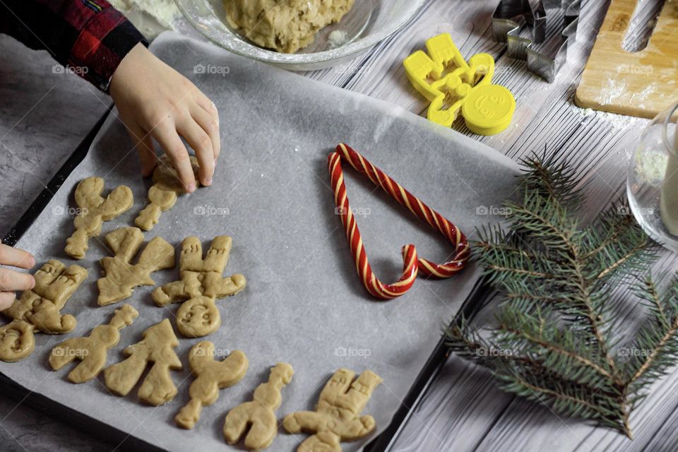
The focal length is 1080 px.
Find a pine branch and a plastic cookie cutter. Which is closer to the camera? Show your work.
Pine branch: pixel (568, 303), depth ≈ 79.2 cm
Plastic cookie cutter: pixel (459, 87), depth ≈ 93.8 cm
Comparison: 79.2 < 93.8
Answer: pine branch
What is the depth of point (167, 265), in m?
0.876
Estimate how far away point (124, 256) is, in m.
0.878
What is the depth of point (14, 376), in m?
0.830
